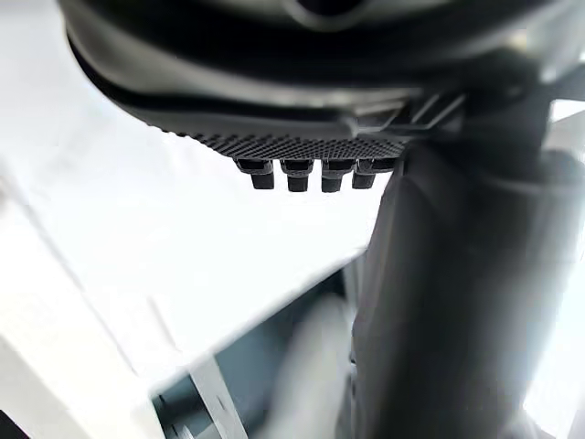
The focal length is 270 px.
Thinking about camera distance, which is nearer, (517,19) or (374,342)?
(517,19)

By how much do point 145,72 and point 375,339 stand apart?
0.217 feet

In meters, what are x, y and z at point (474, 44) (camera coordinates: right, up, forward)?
(0.024, 0.026, 0.038)

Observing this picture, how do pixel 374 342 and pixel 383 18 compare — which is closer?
pixel 383 18

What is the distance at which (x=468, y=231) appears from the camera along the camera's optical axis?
0.167 ft

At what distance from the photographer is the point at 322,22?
0.04m

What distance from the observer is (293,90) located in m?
0.04

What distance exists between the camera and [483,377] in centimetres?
5.2

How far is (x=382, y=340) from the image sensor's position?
60 millimetres

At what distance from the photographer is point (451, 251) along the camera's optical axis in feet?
0.17

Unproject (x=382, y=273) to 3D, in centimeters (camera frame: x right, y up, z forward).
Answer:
(1.8, -0.9, 6.1)

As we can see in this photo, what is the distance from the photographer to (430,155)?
2.06 inches

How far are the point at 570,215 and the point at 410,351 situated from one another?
1.52 inches

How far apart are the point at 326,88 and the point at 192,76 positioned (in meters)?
0.02

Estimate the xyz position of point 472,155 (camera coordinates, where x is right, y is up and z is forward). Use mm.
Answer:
(30, 14, 49)

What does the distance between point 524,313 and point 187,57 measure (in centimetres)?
7.1

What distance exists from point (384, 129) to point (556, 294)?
4.4 cm

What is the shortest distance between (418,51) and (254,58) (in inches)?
0.92

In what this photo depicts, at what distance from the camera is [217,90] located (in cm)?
4.3

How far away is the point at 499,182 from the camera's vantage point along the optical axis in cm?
4.9

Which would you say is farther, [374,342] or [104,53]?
[374,342]
